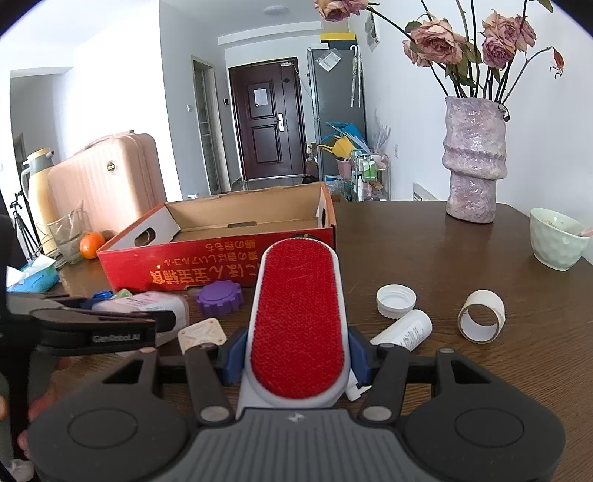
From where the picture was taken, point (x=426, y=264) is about 33.7 cm away.
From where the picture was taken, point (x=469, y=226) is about 43.8 cm away.
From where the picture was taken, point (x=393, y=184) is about 182.1 cm away.
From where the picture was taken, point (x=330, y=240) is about 29.5 cm away.
